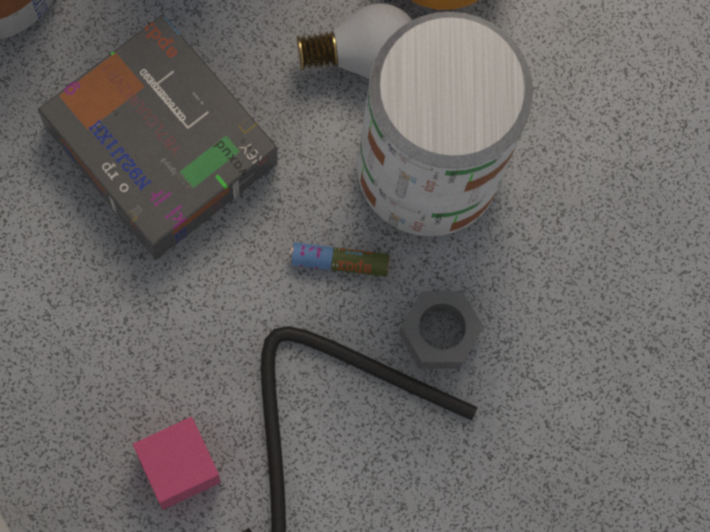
In camera coordinates, point (446, 38) has a depth of 788 millimeters.
Seen from the camera, the can at (441, 122) lies at a depth of 780 millimeters.
From the viewpoint of this photo, the box at (159, 136) is 870 millimeters away.
The can at (441, 122) and the cube at (177, 462) are 189 millimeters apart.
The battery at (339, 259) lies at a distance from the box at (159, 136) of about 98 millimeters.
Relative to the camera, the battery at (339, 259) sits at a depth of 880 millimeters.
The 3D distance between point (90, 269) and point (323, 58) comes to 143 millimeters.
